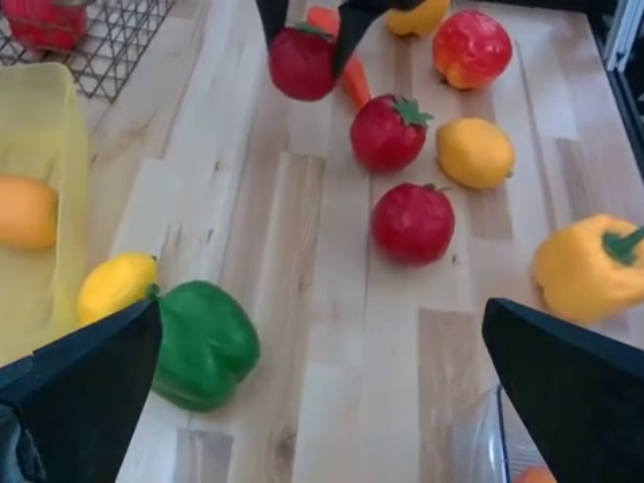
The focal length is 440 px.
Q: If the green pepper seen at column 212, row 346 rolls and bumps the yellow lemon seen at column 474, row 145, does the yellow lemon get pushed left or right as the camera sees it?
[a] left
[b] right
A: [b] right
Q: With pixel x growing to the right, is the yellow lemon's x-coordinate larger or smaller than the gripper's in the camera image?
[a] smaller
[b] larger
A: [b] larger
